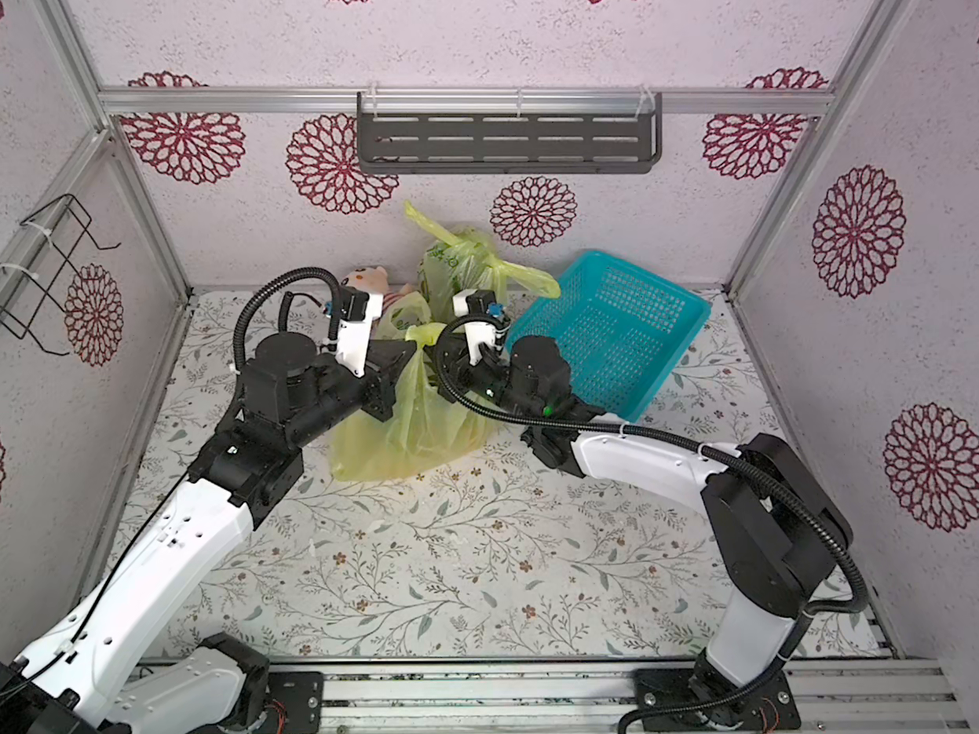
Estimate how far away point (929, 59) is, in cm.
79.3
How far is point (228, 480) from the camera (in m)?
0.517
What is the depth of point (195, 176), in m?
1.071
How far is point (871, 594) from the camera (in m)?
0.894
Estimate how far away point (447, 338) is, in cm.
76.8
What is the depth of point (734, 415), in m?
1.041
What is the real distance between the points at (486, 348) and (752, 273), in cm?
78.2
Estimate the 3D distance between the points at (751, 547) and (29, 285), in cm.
87.7
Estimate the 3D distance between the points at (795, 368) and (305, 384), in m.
0.971
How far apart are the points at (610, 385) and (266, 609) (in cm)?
69.2
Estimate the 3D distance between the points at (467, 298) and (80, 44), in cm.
70.9
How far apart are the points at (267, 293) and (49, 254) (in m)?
0.510
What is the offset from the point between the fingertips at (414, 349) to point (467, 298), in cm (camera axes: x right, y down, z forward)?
6.6, -6.3, 1.0
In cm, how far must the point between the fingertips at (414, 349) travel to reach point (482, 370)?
9.5
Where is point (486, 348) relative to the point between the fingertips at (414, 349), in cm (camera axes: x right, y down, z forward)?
9.1, -0.2, 2.9
